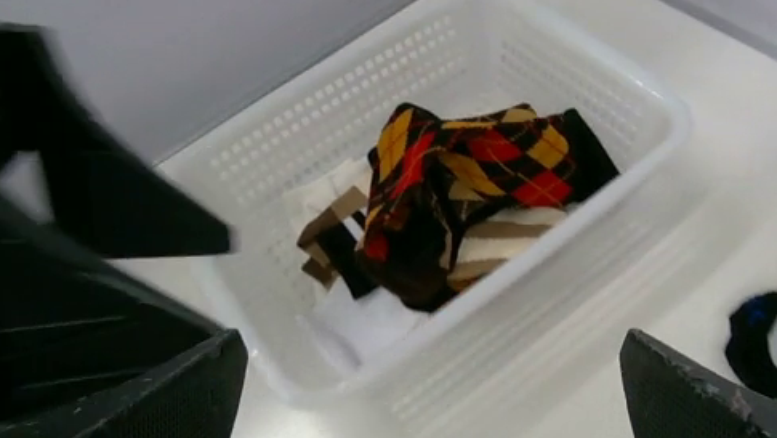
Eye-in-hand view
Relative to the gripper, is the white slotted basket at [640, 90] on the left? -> No.
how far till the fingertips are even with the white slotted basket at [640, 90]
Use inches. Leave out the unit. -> 12.4
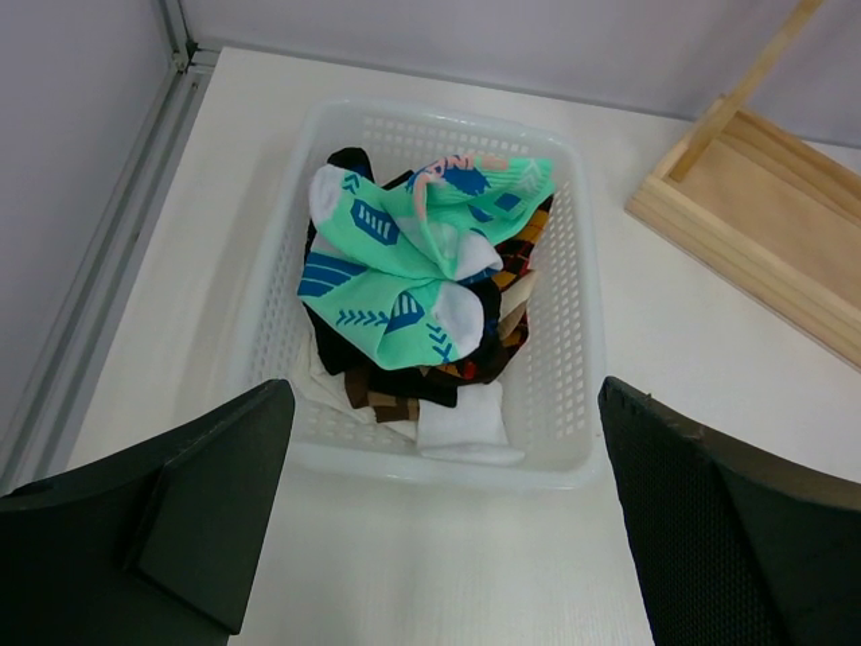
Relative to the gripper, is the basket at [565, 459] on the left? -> No.
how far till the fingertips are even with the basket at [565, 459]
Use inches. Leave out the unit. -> 3.5
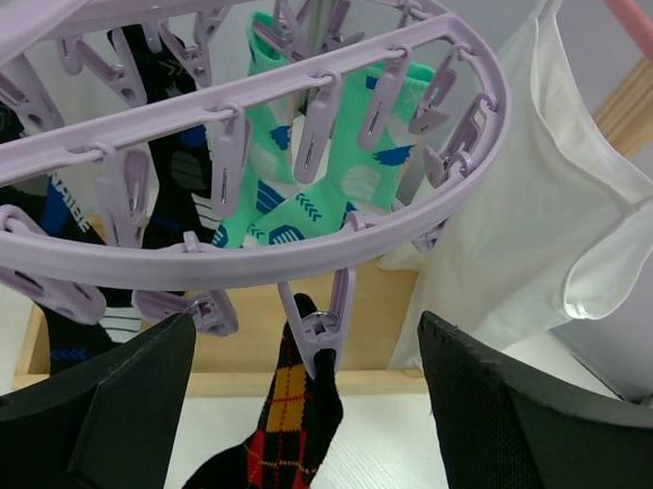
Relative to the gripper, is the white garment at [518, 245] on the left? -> No.
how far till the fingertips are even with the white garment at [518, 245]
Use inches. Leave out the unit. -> 6.6
